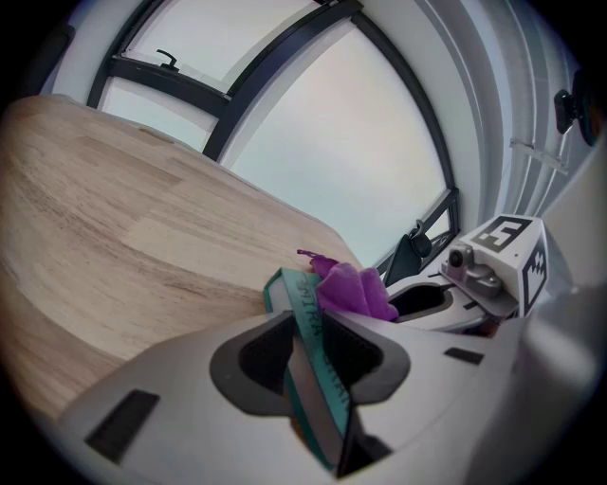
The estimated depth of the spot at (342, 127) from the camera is 604 mm.
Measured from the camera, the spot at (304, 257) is 248 mm away.
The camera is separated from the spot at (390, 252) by 1217 mm.
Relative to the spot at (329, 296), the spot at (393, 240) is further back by 1055 mm.
